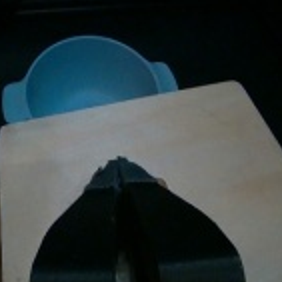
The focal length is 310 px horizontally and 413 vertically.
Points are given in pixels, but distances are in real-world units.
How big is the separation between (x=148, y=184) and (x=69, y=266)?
0.05 metres

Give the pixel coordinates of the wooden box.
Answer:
(167, 135)

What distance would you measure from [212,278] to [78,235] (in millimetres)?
35

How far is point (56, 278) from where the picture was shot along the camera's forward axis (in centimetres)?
7.1

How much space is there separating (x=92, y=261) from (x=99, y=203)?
0.03 metres

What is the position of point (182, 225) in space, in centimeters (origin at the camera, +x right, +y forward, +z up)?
(1.2, 9.1, -1.8)

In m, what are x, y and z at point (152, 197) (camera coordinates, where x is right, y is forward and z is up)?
(0.004, 0.106, -0.014)

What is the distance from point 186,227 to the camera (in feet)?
0.30

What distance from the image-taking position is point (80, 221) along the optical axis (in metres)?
0.09

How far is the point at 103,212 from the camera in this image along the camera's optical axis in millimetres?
96

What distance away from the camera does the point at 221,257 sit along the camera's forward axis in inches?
3.10

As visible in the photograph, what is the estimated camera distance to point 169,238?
0.280 ft

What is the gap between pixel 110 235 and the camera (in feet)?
0.28

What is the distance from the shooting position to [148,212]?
98mm
